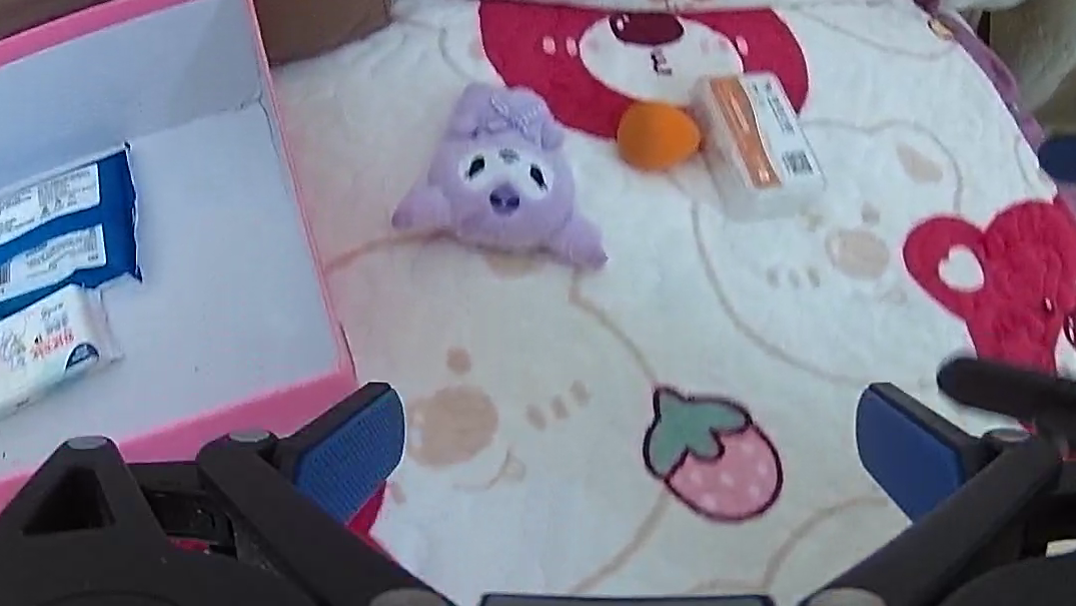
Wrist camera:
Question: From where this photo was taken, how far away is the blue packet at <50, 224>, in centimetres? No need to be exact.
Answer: Approx. 30 centimetres.

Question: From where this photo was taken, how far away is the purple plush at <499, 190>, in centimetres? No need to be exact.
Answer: Approx. 37 centimetres.

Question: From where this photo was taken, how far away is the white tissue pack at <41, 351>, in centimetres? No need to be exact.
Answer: Approx. 28 centimetres.

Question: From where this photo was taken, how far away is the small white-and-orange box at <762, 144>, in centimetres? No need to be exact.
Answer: Approx. 43 centimetres.

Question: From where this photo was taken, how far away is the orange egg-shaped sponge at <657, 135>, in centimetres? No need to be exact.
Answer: Approx. 42 centimetres.

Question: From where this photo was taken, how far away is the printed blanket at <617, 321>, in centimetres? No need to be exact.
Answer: Approx. 39 centimetres.

